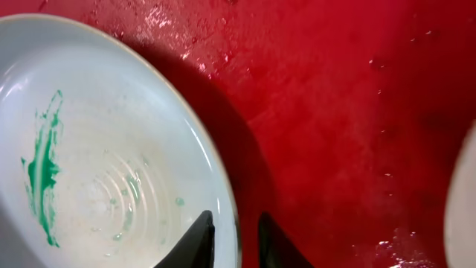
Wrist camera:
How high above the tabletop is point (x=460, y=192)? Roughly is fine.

Its height is 15 mm.

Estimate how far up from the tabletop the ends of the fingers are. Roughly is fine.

I'd estimate 20 mm.

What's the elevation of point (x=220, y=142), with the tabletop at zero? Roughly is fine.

Its height is 0 mm.

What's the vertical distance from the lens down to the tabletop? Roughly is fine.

The camera is at 102 mm.

